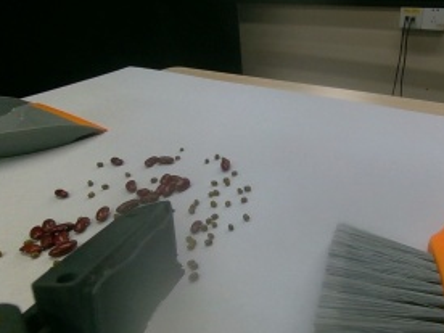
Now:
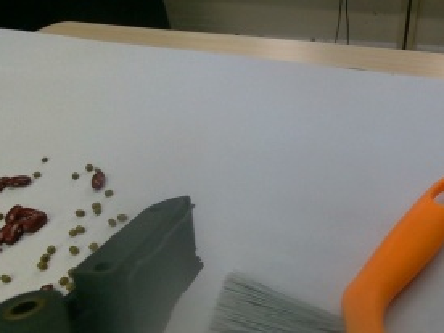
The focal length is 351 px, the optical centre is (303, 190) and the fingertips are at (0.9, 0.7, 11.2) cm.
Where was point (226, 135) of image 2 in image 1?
[320, 145]
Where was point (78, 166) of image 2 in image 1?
[208, 155]
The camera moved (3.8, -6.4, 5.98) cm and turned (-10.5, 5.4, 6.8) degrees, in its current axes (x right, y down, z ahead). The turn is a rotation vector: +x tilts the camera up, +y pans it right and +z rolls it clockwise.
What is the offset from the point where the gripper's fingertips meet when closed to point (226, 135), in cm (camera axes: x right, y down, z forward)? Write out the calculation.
Match in image 1: (320, 145)
Lens distortion: small
With the camera's turn undone = (320, 145) rotated by (10.5, -5.4, -6.8) degrees = (277, 78)
Shift in y = 78 − 135 = -57 px
Pixels from centre = 78 − 190 = -112 px
Depth = (focal length × move down − pixels from centre × move ahead) / shift = (351 × (-6.4) − (-112) × 5.98) / (-57) = (-2246.4 − (-669.76)) / (-57) = -1576.64 / (-57) = 27.7 cm
Right of the camera = (x − centre x) × depth / focal length = (226 − 303) × 27.7 / 351 = -6.1 cm
Down from the camera = (y − centre y) × depth / focal length = (135 − 190) × 27.7 / 351 = -4.3 cm
Offset = (right, down, depth) − fingertips = (-6.1, -4.3, 27.7) − (0.9, 0.7, 11.2) = (-7.0, -5.0, 16.5) cm
Between the fingers? no
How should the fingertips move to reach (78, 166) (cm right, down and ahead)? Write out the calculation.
Match in image 1: (208, 155)
Lens distortion: small
With the camera's turn undone = (208, 155) rotated by (10.5, -5.4, -6.8) degrees = (160, 100)
Shift in x = 160 − 78 = 82 px
Pixels from centre = 160 − 303 = -143 px
Depth = (focal length × move right − pixels from centre × move ahead) / shift = (351 × 3.8 − (-143) × 5.98) / 82 = (1333.8 − (-855.14)) / 82 = 2188.94 / 82 = 26.7 cm
Right of the camera ≈ -17.4 cm
Down from the camera ≈ -1.8 cm
Offset = (right, down, depth) − fingertips = (-17.4, -1.8, 26.7) − (0.9, 0.7, 11.2) = (-18.3, -2.5, 15.5) cm
Between the fingers? no
